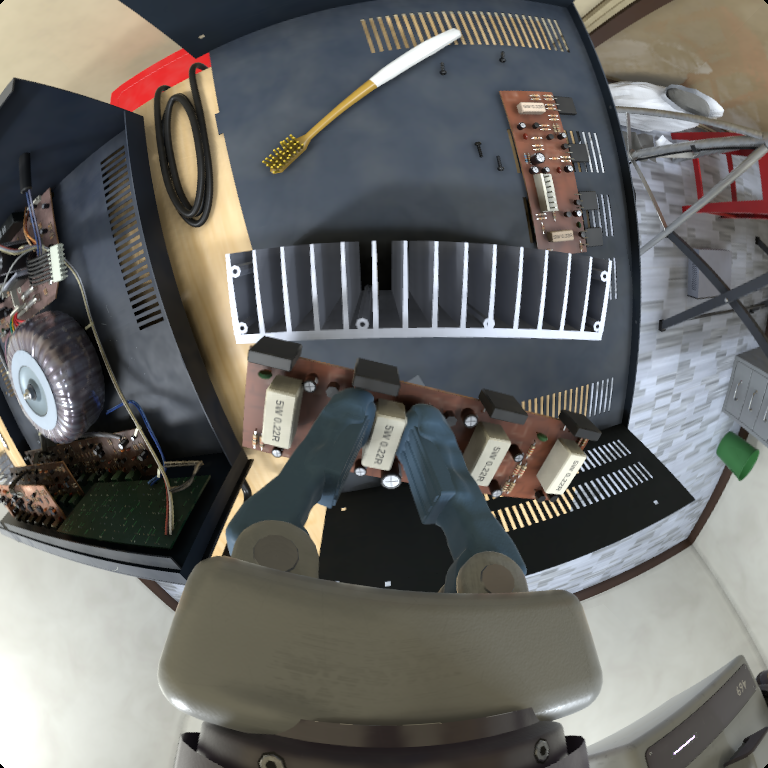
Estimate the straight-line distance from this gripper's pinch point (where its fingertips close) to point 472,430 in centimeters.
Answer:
3.7

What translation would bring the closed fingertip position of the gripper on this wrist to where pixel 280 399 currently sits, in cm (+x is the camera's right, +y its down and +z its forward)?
(-3.5, -0.9, -1.7)

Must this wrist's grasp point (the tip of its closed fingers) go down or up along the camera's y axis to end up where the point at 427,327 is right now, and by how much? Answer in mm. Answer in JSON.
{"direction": "up", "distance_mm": 37}

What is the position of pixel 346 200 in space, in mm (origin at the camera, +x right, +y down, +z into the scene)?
(-26, -127, 200)

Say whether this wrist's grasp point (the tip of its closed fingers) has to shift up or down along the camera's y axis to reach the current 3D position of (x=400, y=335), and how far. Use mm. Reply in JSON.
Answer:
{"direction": "up", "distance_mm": 34}

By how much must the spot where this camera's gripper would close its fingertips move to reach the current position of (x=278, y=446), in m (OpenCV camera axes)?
(-0.039, 0.009, -0.009)

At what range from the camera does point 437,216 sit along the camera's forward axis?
0.676 feet

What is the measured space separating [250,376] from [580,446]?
5.86 inches

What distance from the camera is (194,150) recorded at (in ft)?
0.574

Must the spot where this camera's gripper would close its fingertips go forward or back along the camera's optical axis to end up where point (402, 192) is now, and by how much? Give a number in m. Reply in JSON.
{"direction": "forward", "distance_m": 0.076}

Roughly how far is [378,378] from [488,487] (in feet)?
0.257

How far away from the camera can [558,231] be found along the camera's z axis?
19.7cm

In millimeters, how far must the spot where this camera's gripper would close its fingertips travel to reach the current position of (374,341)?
131

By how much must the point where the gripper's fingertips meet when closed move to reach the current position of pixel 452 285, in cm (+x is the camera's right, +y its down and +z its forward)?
(3.1, -6.0, 2.2)

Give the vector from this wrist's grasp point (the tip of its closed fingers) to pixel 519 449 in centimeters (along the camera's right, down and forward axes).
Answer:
(5.7, 1.4, 0.6)

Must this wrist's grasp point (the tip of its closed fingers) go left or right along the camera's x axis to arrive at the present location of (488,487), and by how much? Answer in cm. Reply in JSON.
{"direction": "right", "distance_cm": 4.8}

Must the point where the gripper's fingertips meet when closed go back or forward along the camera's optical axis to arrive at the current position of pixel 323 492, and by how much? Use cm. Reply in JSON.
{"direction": "back", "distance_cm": 3.5}

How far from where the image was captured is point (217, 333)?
0.240 metres

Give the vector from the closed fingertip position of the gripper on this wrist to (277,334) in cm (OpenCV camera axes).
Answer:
(-4.6, -3.5, 1.1)

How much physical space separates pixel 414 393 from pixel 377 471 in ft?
0.131
